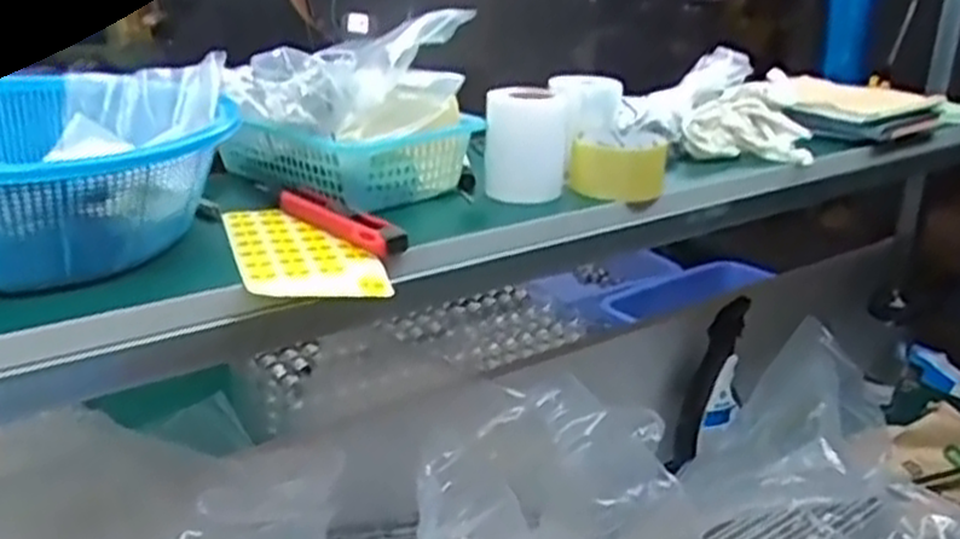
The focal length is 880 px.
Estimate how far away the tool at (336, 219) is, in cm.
64.9
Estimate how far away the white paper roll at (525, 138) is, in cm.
77.5
